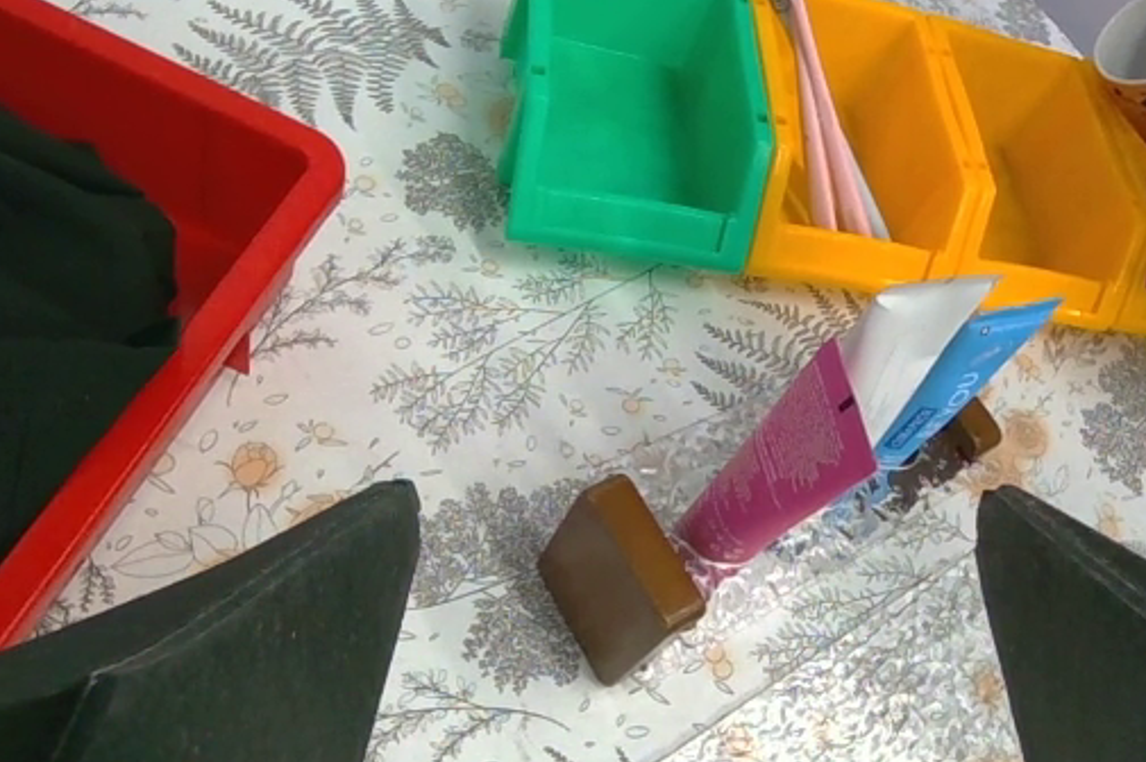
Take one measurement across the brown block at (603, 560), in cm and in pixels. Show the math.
Physical size ≈ 5.9 cm
Endpoints: (570, 506), (657, 648)
Apparent size = √((657 - 570)² + (648 - 506)²) = 167 px
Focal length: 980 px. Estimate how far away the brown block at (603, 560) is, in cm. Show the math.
Distance = focal length × physical size / apparent size = 980 × 5.9 / 167 = 34.6 cm
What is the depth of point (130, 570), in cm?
34.5
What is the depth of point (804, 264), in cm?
50.2
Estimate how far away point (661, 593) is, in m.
0.33
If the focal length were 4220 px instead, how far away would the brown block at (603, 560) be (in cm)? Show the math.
Distance = focal length × physical size / apparent size = 4220 × 5.9 / 167 = 149.1 cm
